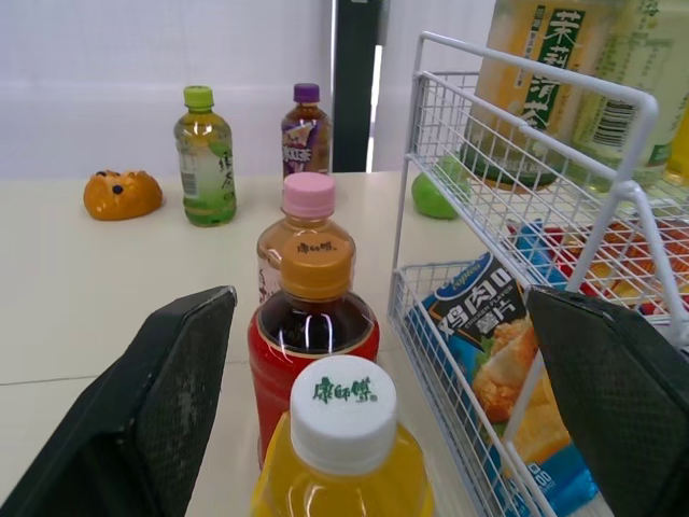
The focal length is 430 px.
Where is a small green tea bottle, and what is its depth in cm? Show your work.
Location: (201, 131)
Opposite edges: (198, 86), (211, 225)
Apparent size = sqrt((211 - 198)^2 + (225 - 86)^2) = 140 px
Actual size: about 15.6 cm
Distance = focal length * actual size / apparent size = 430 * 15.6 / 140 = 47.9 cm
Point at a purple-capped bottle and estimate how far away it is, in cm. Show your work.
Location: (307, 128)
Opposite edges: (282, 130), (331, 128)
Apparent size = sqrt((331 - 282)^2 + (130 - 128)^2) = 49 px
Actual size: about 5.8 cm
Distance = focal length * actual size / apparent size = 430 * 5.8 / 49 = 50.9 cm
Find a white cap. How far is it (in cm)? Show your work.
Location: (342, 401)
Opposite edges: (343, 355), (343, 475)
Apparent size = 475 - 355 = 120 px
Actual size: about 3.2 cm
Distance = focal length * actual size / apparent size = 430 * 3.2 / 120 = 11.5 cm
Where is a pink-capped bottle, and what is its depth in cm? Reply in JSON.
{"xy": [307, 191], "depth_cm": 22.8}
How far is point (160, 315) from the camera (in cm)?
7.8
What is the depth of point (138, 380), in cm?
6.1
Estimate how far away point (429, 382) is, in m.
0.305
